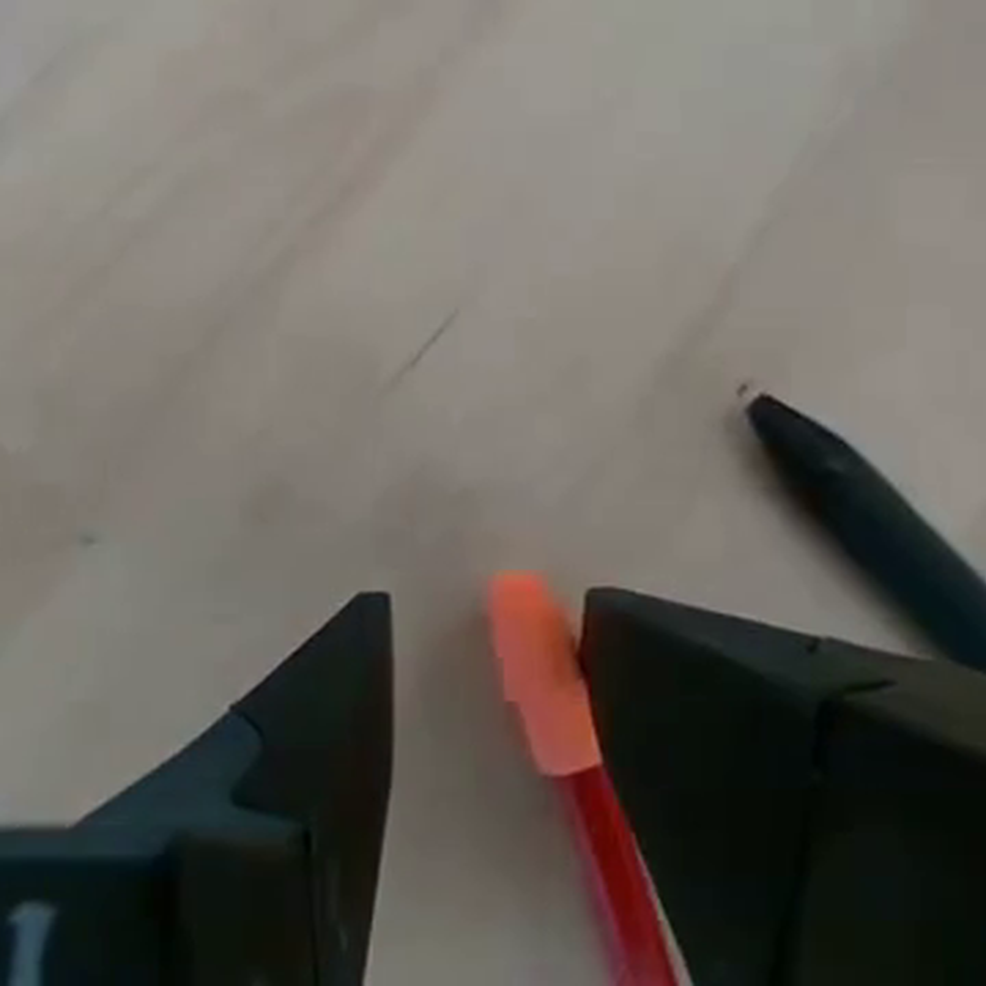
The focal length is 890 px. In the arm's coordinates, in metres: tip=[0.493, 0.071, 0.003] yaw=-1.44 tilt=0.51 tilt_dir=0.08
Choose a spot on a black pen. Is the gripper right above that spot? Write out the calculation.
Black pen: at (984, 639)
Where the gripper would land: (494, 636)
Error right in the image ≈ 0.064 m
Error up in the image ≈ 0.000 m
Image right, in the arm's axes = (cos(yaw), sin(yaw)) = (cos(-1.44), sin(-1.44)) = (0.130, -0.991)
Image up, in the arm's axes = (-sin(yaw), cos(yaw)) = (0.991, 0.130)
Move = error right × image right + error up × image up = 0.064 × (0.130, -0.991) + 0.000 × (0.991, 0.130) = (0.008, -0.063) m
New position = tip + move = (0.493, 0.071) + (0.008, -0.063) = (0.501, 0.008) m
Distance to move = √(0.008² + (-0.063)²) = 0.064 m
Lined up (within 0.02 m)? 0.064 ≥ 0.02, so no
